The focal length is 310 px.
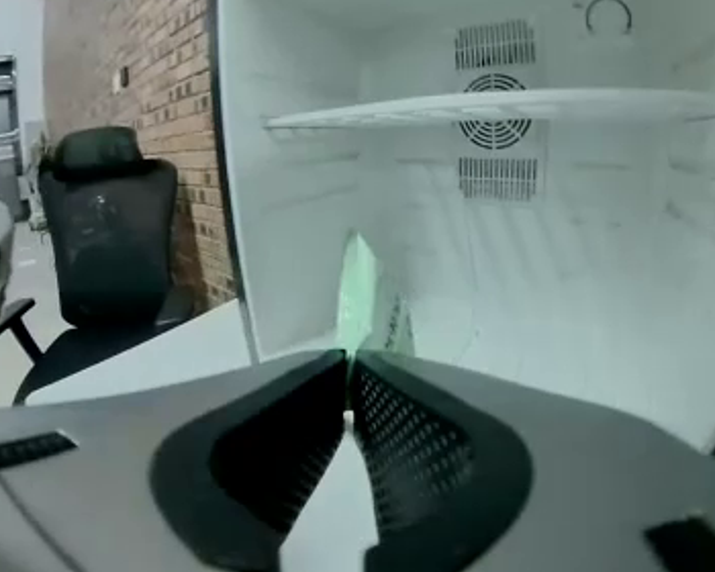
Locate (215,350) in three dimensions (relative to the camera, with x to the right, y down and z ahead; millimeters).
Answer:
(-204, 101, 441)

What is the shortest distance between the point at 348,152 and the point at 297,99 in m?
0.100

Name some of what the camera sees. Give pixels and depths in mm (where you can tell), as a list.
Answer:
- black office chair (105, 221): 858 mm
- bottle (360, 274)

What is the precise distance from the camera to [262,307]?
322mm

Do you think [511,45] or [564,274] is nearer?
[511,45]

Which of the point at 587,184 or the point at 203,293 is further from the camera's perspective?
the point at 203,293

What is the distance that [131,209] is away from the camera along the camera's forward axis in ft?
2.889

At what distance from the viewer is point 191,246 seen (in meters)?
1.107

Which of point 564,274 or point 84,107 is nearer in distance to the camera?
point 564,274

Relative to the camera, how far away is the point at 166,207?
922 mm

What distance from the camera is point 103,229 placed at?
862mm

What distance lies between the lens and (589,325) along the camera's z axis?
29.7cm

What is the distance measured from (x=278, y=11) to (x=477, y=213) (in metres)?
0.312

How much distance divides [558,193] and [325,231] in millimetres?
260

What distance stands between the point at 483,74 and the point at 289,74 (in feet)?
0.686

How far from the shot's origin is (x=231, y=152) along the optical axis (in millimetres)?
243

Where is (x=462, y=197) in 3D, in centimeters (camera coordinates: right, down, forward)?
(12.5, -10.0, 34.1)

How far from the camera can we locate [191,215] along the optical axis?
40.27 inches
